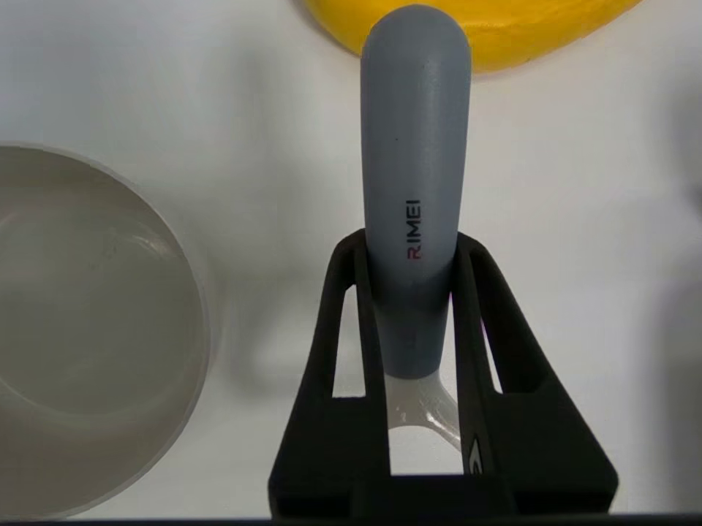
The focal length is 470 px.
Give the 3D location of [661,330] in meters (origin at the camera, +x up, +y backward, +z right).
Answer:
(-0.034, -0.223, 0.153)

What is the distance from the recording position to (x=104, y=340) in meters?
0.191

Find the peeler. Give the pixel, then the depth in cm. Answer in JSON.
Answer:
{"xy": [415, 190], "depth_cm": 9.7}

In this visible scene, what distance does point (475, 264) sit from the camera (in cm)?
10.9

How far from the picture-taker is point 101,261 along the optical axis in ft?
0.625

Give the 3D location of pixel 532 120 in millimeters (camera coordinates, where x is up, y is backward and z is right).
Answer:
(66, -215, 85)

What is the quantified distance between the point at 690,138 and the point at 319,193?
0.185 m

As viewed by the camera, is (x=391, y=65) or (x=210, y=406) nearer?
(x=391, y=65)

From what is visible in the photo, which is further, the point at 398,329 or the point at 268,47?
the point at 268,47

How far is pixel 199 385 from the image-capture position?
15.5 cm

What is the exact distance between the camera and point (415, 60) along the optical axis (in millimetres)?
85

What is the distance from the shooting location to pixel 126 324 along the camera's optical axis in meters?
0.192

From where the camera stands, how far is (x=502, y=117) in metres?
0.214

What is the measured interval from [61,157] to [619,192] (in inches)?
8.93

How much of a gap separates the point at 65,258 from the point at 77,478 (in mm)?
82

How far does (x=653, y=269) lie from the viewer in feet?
0.728

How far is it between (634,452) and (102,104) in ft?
0.947

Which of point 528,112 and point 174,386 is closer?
point 174,386
